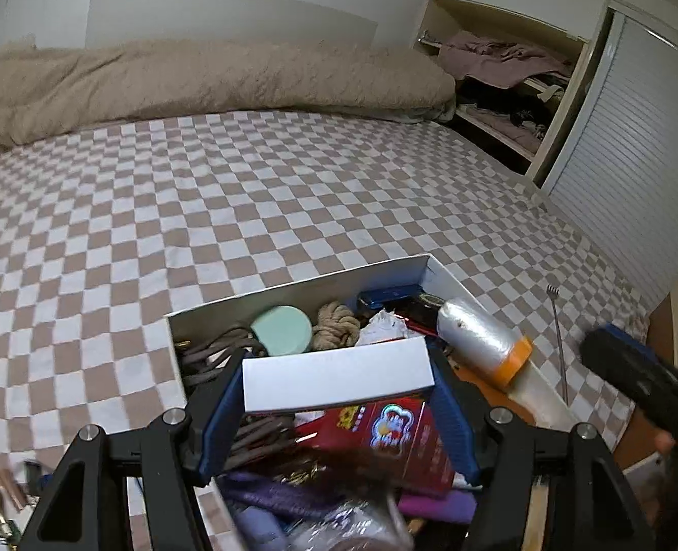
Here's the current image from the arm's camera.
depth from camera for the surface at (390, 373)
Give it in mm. 100 mm
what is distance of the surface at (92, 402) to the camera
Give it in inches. 8.3 in
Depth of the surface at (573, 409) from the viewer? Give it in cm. 31.5 cm
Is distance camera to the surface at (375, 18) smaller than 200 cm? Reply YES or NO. YES
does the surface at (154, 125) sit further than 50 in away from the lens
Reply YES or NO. NO
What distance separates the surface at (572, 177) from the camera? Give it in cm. 81.1 cm
